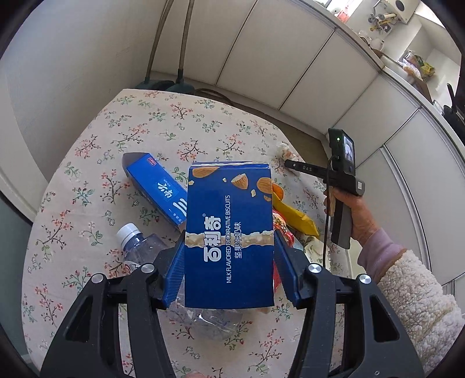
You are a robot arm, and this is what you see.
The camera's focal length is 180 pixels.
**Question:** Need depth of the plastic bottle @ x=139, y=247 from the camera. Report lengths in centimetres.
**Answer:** about 16.4 cm

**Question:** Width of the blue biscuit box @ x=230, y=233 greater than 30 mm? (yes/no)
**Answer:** yes

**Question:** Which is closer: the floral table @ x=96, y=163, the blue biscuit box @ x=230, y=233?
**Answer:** the blue biscuit box

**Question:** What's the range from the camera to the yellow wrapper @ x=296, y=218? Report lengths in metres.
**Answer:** about 0.267 m

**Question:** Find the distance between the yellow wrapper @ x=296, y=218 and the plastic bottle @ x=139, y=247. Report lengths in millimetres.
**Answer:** about 224 mm

